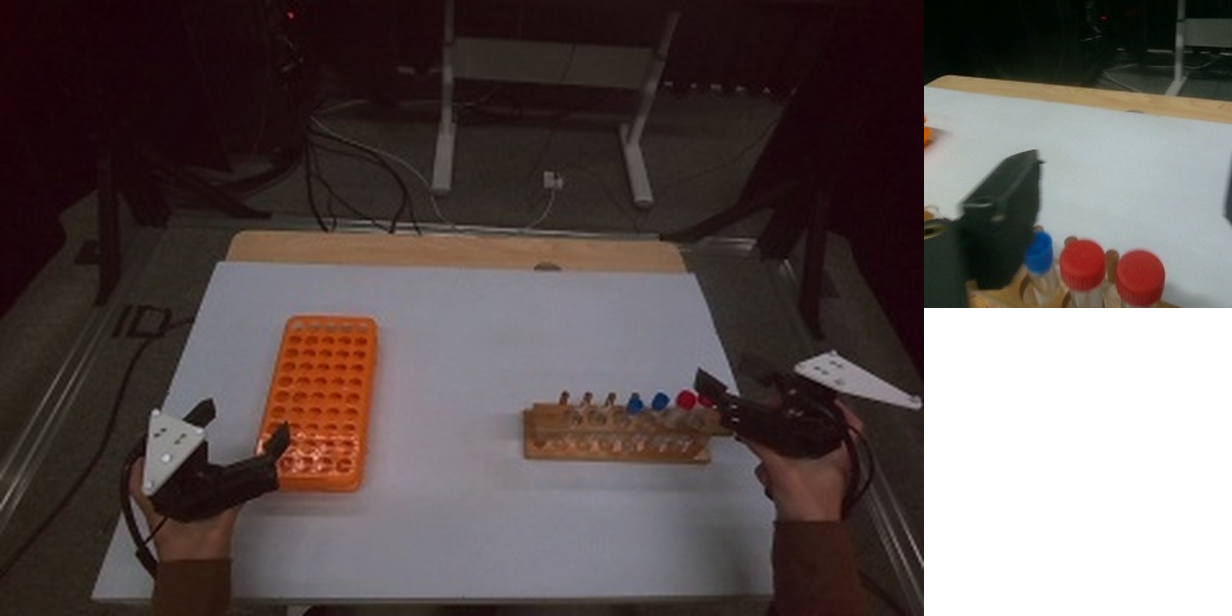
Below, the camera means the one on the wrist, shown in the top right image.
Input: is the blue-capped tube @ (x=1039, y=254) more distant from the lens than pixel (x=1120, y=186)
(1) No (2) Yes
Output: (1)
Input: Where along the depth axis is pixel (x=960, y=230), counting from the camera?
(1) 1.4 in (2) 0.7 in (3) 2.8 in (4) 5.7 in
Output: (3)
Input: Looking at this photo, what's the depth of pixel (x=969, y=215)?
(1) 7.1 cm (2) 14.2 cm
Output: (1)
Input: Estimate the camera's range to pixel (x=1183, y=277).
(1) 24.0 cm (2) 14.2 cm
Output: (1)
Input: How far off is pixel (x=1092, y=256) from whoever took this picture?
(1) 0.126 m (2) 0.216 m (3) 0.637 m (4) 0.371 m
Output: (1)
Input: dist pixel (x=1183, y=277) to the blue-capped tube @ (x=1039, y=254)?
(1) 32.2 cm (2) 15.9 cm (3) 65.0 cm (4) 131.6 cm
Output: (2)
